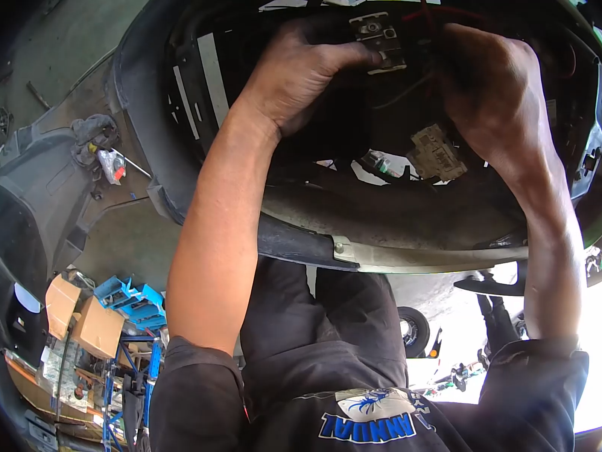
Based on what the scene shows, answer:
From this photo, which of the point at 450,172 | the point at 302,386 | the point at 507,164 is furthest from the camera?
the point at 302,386

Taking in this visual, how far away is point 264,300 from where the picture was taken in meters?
0.45

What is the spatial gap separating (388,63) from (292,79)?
0.322ft

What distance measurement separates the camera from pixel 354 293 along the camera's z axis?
0.49m

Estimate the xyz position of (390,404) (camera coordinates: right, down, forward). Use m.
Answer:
(0.096, 0.195, 0.185)

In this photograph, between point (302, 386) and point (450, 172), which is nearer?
point (450, 172)

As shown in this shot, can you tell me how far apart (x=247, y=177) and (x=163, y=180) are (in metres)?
0.17

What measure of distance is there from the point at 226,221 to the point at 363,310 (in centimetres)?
36.7

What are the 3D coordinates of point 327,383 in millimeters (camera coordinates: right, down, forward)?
(42, 269, 330)

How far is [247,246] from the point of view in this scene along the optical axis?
20.6 centimetres

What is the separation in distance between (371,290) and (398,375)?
0.20 m

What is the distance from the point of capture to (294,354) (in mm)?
376

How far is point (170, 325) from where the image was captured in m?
0.20

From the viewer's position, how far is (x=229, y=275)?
0.20 meters

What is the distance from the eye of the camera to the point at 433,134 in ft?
0.76

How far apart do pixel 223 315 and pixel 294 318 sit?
0.25 m

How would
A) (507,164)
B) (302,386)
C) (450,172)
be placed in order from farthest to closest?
1. (302,386)
2. (450,172)
3. (507,164)

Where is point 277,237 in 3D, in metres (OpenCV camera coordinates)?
(-0.028, 0.013, 0.275)

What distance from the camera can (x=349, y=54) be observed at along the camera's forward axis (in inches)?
4.98

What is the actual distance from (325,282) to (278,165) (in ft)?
1.02

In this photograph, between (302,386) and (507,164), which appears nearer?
(507,164)

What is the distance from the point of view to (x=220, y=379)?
0.18 m
